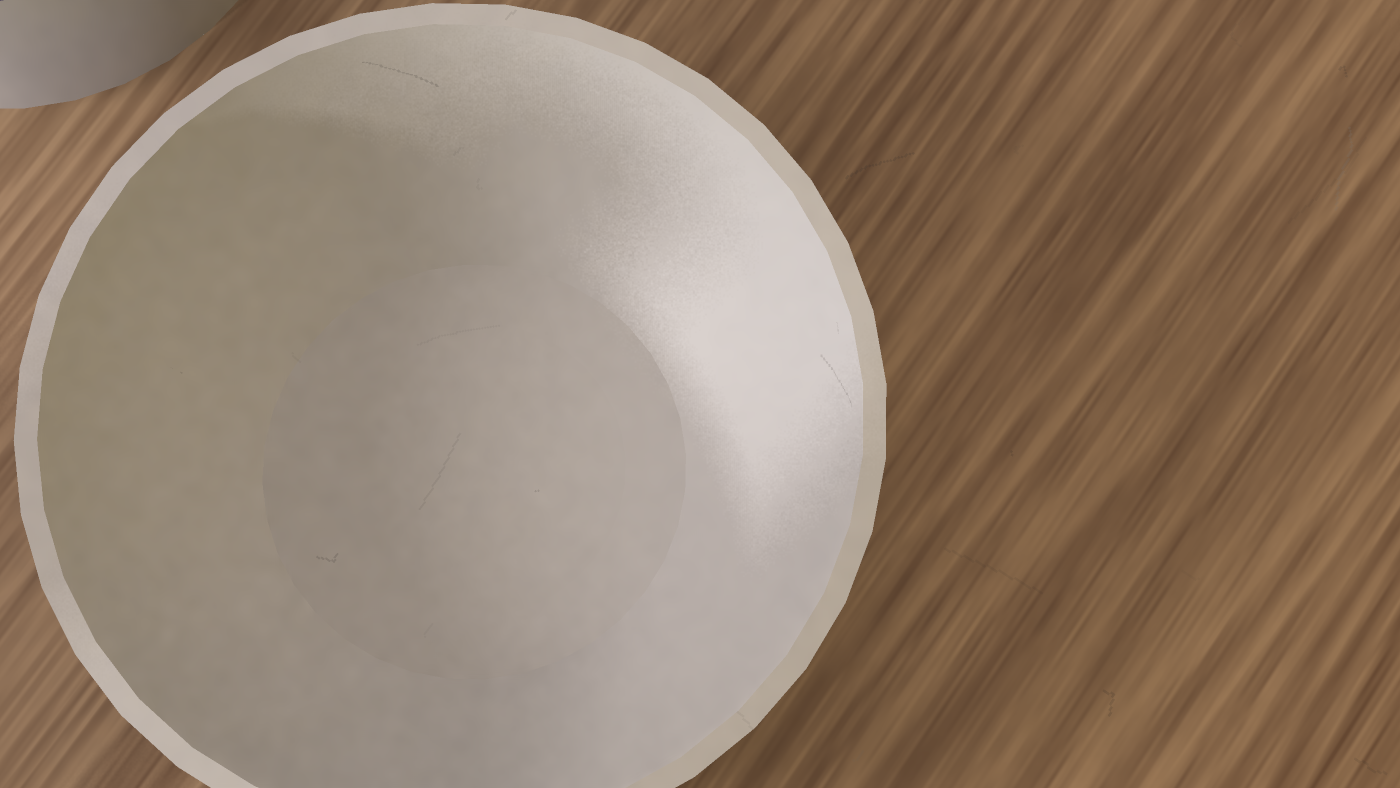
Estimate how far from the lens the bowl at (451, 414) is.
~14.7 inches
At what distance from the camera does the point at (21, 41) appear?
~14.4 inches
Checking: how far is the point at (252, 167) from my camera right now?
~14.3 inches
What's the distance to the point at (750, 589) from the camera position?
~14.0 inches
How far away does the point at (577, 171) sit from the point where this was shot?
~14.6 inches
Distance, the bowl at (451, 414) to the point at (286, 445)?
~0.9 inches
